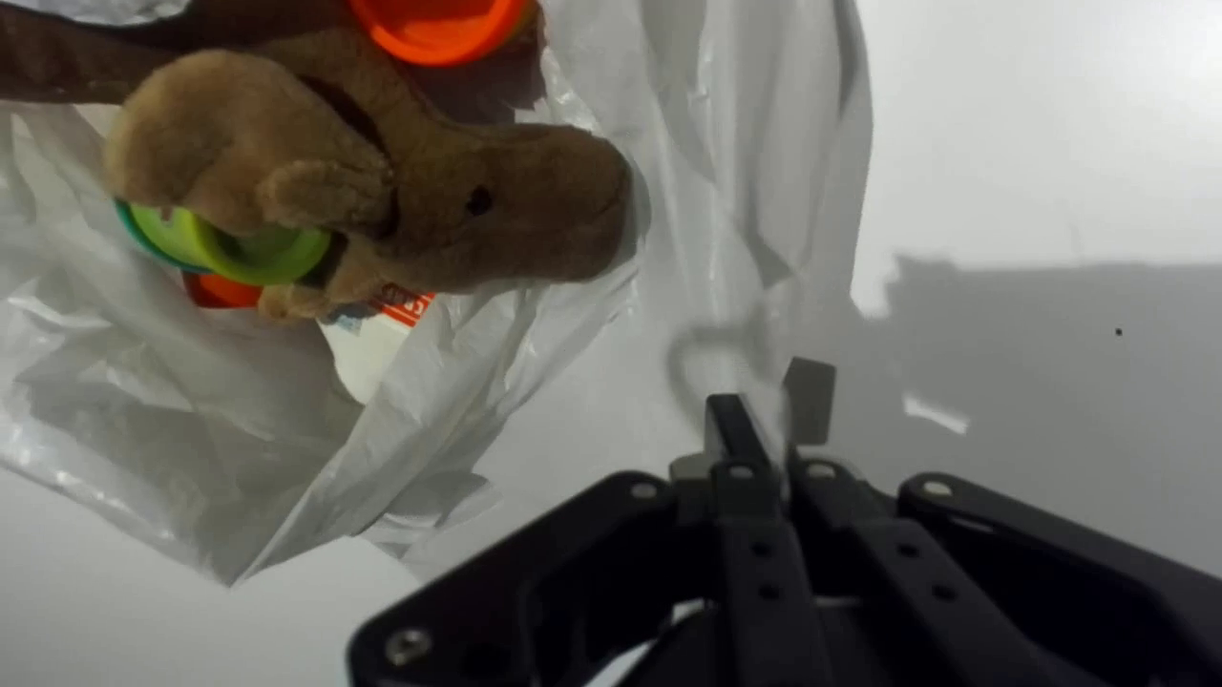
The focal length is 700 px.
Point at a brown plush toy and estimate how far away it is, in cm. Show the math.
Location: (536, 204)
Opposite edges: (104, 158), (622, 158)
Apparent size = 622 - 104 = 518 px
Actual size ≈ 12.1 cm
Distance from the camera = focal length × actual size / apparent size = 700 × 12.1 / 518 = 16.4 cm
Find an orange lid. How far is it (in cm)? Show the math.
Location: (442, 34)
Opposite edges: (368, 33), (520, 33)
Apparent size = 520 - 368 = 152 px
Actual size ≈ 3.8 cm
Distance from the camera = focal length × actual size / apparent size = 700 × 3.8 / 152 = 17.5 cm
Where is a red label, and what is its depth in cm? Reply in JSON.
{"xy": [407, 307], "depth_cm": 23.2}
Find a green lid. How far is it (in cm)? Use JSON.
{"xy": [263, 257], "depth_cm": 19.1}
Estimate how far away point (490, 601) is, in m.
0.094
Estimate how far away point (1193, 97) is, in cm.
18.0
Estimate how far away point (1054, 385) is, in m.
0.212
